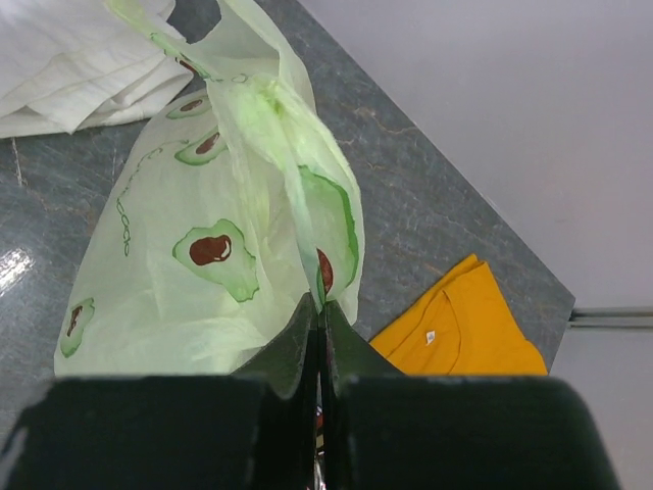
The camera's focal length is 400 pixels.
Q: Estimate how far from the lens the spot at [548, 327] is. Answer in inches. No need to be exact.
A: 26 in.
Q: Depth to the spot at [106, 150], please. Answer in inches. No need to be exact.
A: 16 in.
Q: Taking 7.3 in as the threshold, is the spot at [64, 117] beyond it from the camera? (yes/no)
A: Yes.
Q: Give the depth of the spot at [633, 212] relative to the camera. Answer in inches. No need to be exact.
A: 20 in.
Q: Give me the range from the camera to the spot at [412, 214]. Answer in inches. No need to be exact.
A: 22 in.
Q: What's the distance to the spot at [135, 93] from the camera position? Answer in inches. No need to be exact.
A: 16 in.
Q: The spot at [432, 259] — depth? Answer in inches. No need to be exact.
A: 22 in.
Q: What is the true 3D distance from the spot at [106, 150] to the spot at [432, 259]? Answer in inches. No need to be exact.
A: 17 in.
